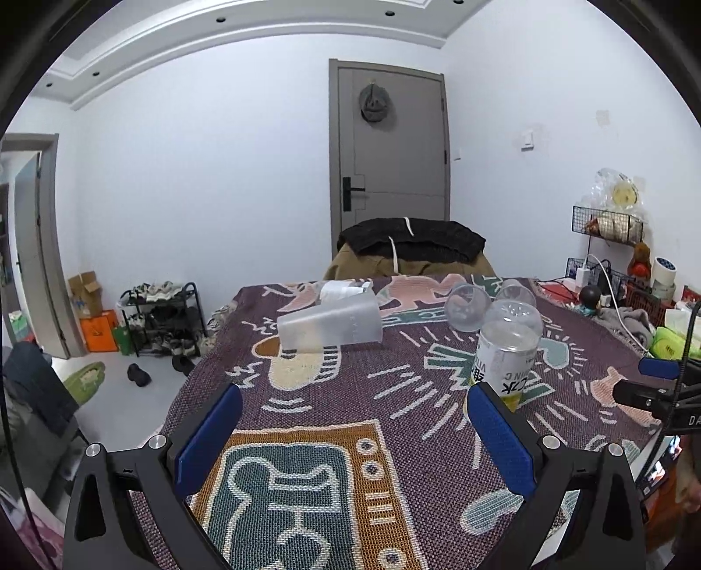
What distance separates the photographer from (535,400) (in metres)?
0.27

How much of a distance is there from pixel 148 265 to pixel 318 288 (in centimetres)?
180.9

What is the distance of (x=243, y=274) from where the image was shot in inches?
70.27

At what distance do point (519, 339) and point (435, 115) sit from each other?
2027 millimetres

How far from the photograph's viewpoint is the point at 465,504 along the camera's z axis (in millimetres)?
163

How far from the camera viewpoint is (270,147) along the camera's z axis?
4.961 feet

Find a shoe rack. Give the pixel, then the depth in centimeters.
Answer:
(162, 316), 156.5 centimeters

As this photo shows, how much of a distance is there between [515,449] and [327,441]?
211 millimetres

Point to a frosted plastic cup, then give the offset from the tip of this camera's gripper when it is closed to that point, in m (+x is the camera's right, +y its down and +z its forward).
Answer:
[330, 323], offset (-0.033, -0.006, 0.267)

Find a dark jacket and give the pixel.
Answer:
(412, 248)

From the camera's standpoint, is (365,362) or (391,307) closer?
(365,362)

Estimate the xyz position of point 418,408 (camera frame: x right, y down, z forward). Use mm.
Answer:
(75, 119, 285)

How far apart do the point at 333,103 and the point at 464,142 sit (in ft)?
3.03

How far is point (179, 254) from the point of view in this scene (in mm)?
1641

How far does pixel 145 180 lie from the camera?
1.39 metres

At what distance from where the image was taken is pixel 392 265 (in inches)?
33.31

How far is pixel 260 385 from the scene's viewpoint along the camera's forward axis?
325 mm

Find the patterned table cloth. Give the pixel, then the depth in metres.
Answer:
(333, 412), 0.285 metres

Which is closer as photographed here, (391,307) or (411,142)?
(391,307)

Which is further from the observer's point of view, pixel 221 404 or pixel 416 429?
pixel 416 429

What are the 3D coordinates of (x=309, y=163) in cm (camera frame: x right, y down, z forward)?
(-28.6, -93.1, 159.6)
